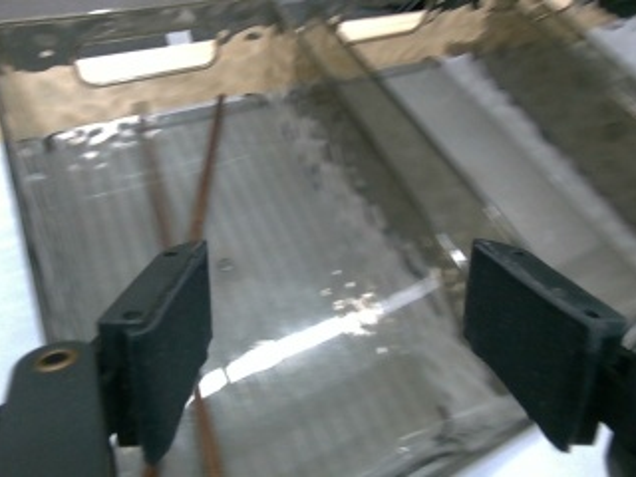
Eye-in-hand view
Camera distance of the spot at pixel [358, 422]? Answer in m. 0.210
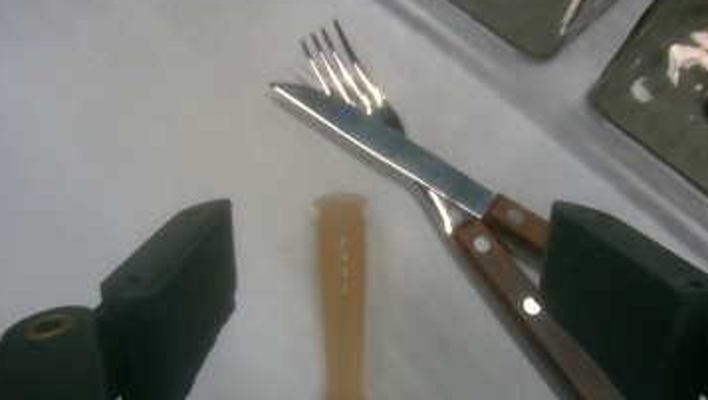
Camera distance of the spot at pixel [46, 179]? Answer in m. 0.182
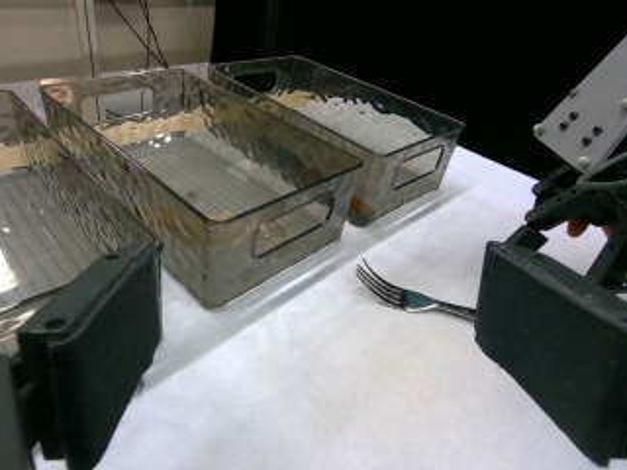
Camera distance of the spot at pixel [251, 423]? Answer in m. 0.232
